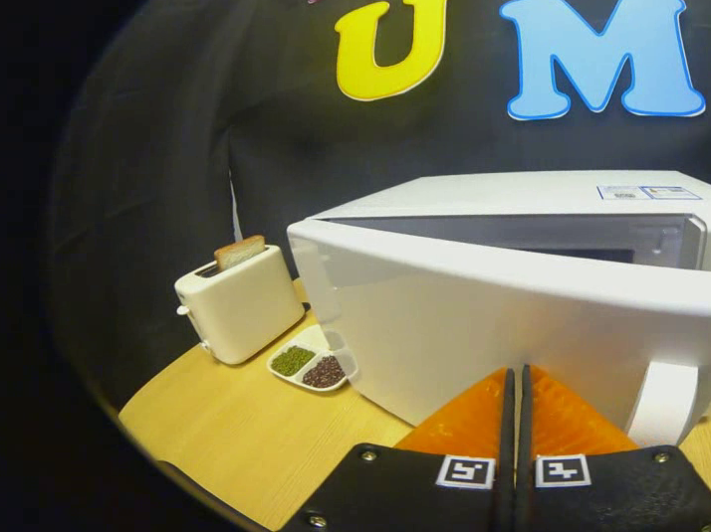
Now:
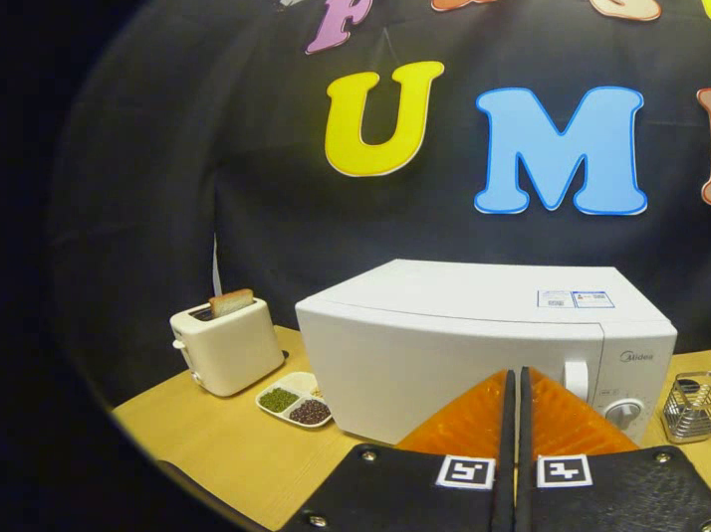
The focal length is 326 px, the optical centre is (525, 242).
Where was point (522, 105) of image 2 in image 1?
[551, 9]
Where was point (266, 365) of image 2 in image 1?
[282, 322]
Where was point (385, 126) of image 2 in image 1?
[400, 47]
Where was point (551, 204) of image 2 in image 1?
[596, 105]
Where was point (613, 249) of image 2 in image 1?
[673, 156]
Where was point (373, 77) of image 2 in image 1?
[383, 5]
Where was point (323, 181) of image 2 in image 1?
[338, 118]
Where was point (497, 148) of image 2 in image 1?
[528, 53]
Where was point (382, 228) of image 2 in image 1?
[406, 153]
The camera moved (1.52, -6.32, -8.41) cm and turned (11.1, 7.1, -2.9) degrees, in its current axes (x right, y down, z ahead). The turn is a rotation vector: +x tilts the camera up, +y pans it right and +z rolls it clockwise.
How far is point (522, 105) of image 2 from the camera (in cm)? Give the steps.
In image 1: (551, 9)
Lens distortion: too large to triangulate
Depth by eye: about 60.8 cm
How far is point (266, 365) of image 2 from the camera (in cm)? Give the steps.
In image 1: (282, 322)
Lens distortion: too large to triangulate
Depth by eye: about 44.4 cm
